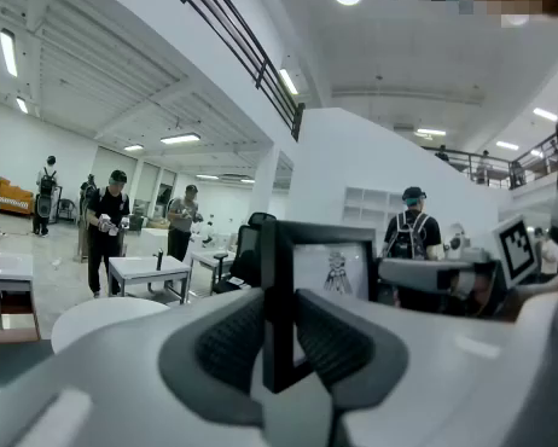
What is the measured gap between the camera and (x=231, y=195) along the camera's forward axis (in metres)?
6.008

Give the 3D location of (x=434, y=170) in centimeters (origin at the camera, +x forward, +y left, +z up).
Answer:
(269.7, -291.3, 89.4)

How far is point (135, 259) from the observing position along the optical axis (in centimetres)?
159.1

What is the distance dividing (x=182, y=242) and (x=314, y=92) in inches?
209.37

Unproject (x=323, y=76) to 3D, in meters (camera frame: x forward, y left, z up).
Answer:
(4.544, -1.422, 4.587)

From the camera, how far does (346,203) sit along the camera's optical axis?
3012 mm

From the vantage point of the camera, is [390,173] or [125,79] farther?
[390,173]

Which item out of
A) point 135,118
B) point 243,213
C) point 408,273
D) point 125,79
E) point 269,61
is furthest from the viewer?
point 243,213

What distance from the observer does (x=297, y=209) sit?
11.534 ft

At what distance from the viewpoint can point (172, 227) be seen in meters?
2.873

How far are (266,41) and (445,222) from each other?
181.77 inches

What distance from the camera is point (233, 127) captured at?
9.890ft

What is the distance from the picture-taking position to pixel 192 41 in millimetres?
1094

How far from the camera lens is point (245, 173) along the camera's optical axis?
553.5 centimetres

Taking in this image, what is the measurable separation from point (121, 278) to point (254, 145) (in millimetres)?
3272

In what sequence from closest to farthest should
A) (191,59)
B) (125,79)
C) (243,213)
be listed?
1. (191,59)
2. (125,79)
3. (243,213)

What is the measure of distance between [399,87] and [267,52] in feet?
16.354

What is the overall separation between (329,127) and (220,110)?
2240mm

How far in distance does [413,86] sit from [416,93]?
0.413 m

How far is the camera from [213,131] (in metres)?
3.270

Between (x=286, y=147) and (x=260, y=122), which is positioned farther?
(x=286, y=147)

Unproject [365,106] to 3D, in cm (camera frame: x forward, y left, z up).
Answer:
(601.4, -353.8, 462.1)

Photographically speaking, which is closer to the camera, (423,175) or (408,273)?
(408,273)
